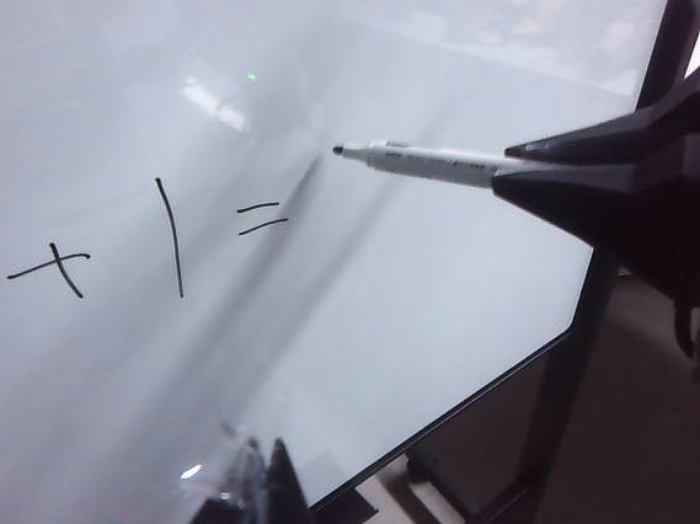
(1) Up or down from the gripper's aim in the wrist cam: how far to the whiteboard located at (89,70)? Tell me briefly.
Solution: Estimate: 3.0 cm up.
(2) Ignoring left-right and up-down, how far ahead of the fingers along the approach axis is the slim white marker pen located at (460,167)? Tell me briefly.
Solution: That'd be 17.5 cm.
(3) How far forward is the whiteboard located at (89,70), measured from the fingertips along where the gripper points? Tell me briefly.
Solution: Estimated 15.9 cm.
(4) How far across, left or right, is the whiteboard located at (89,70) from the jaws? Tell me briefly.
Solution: It's 8.2 cm to the left.
